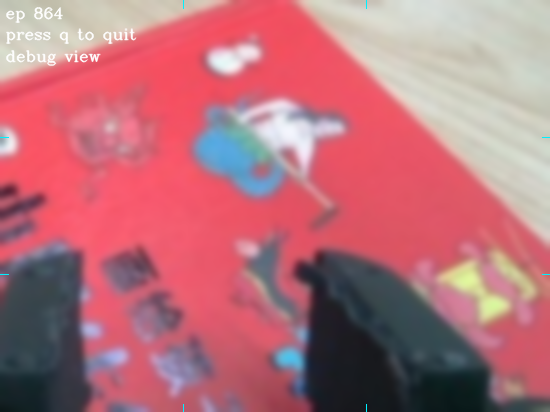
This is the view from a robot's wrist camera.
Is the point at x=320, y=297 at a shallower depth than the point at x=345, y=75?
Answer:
Yep.
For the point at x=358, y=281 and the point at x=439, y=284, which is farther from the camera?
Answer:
The point at x=439, y=284.
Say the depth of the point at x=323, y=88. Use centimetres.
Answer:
Approximately 16.8 centimeters.
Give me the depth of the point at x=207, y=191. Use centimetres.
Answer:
Approximately 14.6 centimeters.
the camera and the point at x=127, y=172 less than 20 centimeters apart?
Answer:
Yep.
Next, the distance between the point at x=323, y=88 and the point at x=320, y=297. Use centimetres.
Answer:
Approximately 8.8 centimeters.
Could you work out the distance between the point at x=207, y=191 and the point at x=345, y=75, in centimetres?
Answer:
Approximately 4.8 centimeters.
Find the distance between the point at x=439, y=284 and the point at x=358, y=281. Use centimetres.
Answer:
Approximately 5.4 centimeters.
